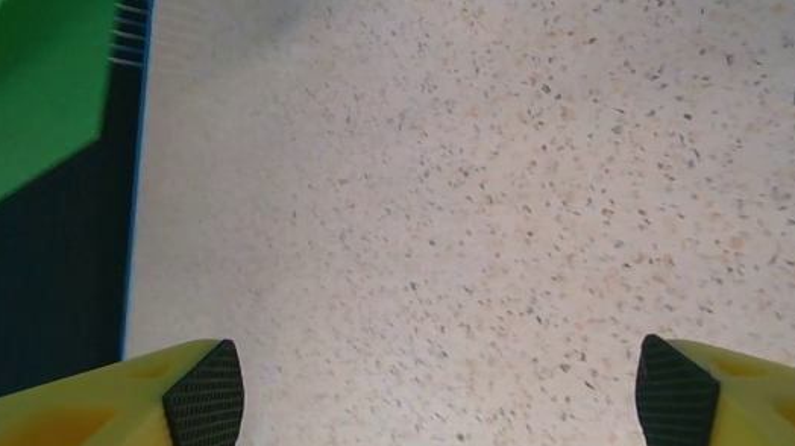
To bring the tool in line with the paper plane at pixel (12, 37), nudge it left.
Measured along the approach axis, the fingertips are short of the paper plane at pixel (12, 37) by 17 cm.
